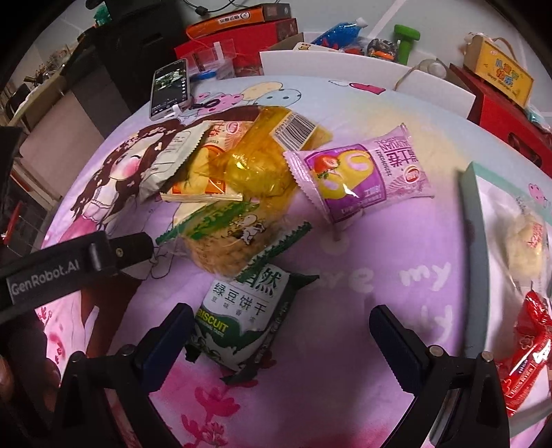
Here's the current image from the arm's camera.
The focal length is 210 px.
### distance from camera to the spot at <163, 404> (cm)? Tell me briefly.
The spot at <163, 404> sits about 10.1 centimeters away.

### The spot at <320, 379> — depth (cm)? Tell me briefly.
Maybe 10.4 centimeters.

### Estimate the distance from the camera to the spot at <342, 198>. Answer in cm. Tell me briefly.
Approximately 12.2 centimeters.

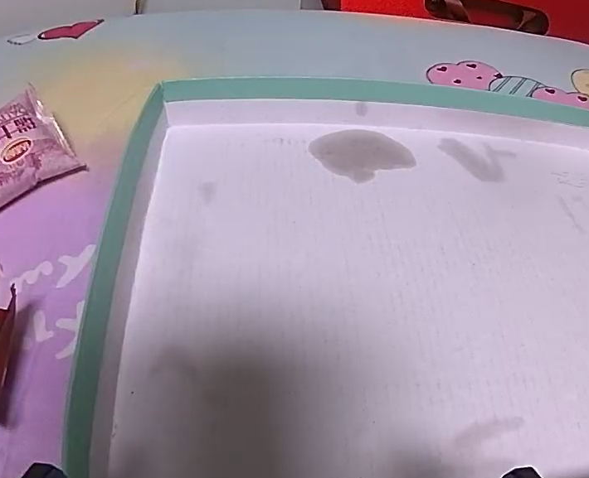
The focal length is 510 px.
### distance from camera to the spot at <201, 161> (cm)? Tell me briefly.
The spot at <201, 161> sits about 26.7 centimeters away.

### The spot at <178, 342> — depth (cm)? Tell me briefly.
Maybe 19.3 centimeters.

### Estimate the distance from the camera to the spot at <430, 311>. Answer in cm. Tell me briefly.
Approximately 20.8 centimeters.

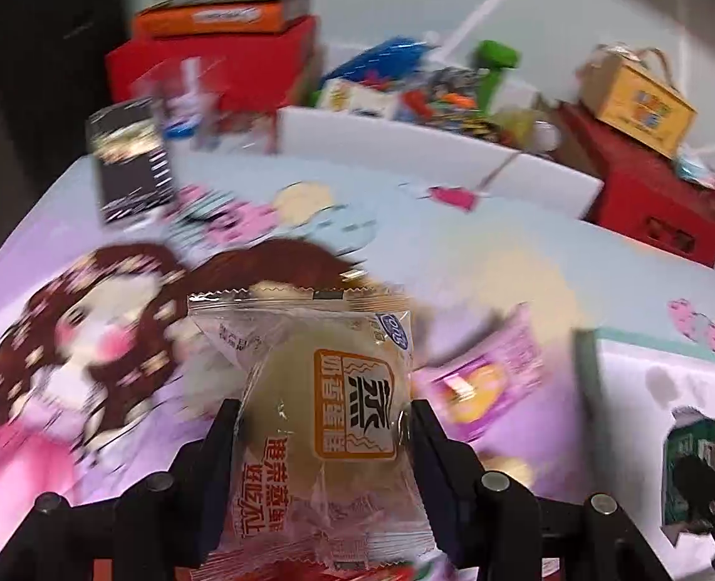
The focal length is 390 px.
### distance from camera to the spot at <423, 414> (cm)? Tell me briefly.
The spot at <423, 414> sits about 10.1 centimeters away.

### The spot at <569, 407> — depth (cm)? Tell me briefly.
Maybe 25.8 centimeters.

### Estimate the distance from the camera to the spot at <591, 146>. Answer in cm. Tell me briefly.
Approximately 49.4 centimeters.

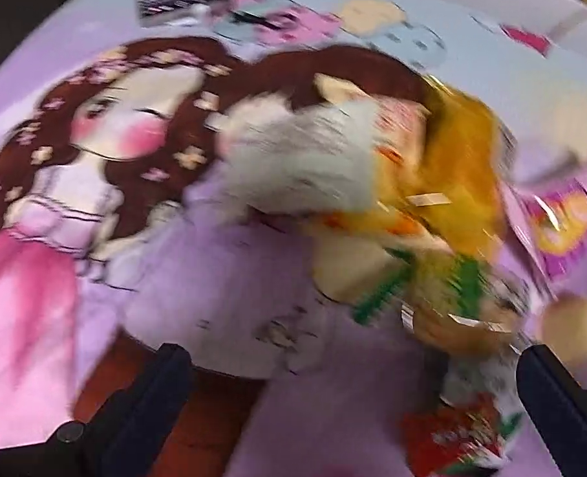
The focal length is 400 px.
### distance from camera to the spot at <148, 294> (cm)? Tell me briefly.
The spot at <148, 294> sits about 18.8 centimeters away.

### The spot at <240, 450> — depth (cm)? Tell me briefly.
Maybe 15.8 centimeters.

### Estimate the distance from the camera to the spot at <388, 356>. Answer in cm. Tell me briefly.
Approximately 17.6 centimeters.

